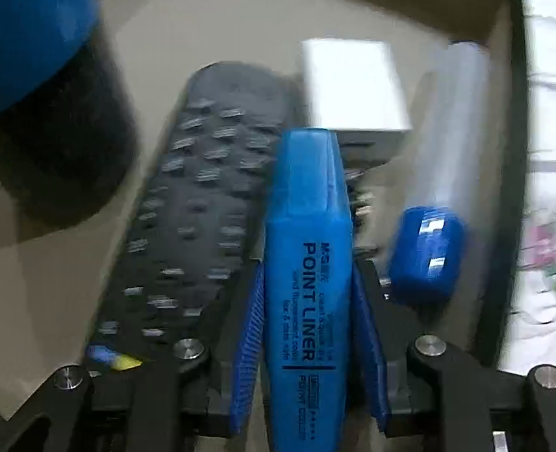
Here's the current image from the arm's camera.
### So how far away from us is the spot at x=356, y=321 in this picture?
I'd say 10.0 cm.

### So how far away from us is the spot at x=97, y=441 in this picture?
I'd say 6.6 cm.

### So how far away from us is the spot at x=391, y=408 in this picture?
I'd say 6.6 cm.

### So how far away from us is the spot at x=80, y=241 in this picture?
I'd say 14.1 cm.

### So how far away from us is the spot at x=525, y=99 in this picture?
I'd say 11.9 cm.

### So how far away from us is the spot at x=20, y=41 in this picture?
I'd say 6.8 cm.

